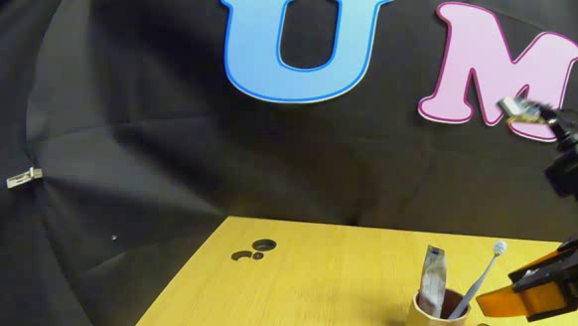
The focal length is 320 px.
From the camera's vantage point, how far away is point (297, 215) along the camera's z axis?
2.502ft

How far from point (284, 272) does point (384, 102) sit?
42.6 centimetres

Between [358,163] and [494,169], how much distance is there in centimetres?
31.5

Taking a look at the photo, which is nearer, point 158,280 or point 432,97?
point 432,97

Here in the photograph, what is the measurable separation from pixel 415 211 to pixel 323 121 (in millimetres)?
322

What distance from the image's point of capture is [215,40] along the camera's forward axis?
0.61 meters

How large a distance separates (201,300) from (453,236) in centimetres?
61.4

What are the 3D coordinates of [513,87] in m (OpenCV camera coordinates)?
(0.455, -0.219, 0.554)

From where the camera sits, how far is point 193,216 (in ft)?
2.48

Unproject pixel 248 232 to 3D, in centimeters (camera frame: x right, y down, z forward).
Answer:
(-9.9, 18.0, 74.3)

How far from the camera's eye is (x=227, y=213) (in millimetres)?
787

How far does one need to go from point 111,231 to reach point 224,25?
544mm

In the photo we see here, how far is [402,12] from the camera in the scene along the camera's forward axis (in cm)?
55.6

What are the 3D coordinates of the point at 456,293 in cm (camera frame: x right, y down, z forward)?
(21.3, 18.7, 33.5)

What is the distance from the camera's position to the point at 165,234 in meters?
0.73

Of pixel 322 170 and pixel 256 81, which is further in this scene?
pixel 322 170

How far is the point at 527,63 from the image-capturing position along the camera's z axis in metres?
0.53

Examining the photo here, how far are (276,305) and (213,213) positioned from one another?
1.209 feet

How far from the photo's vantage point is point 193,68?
0.64 meters

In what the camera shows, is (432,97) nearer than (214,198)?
Yes

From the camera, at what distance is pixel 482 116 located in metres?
0.59
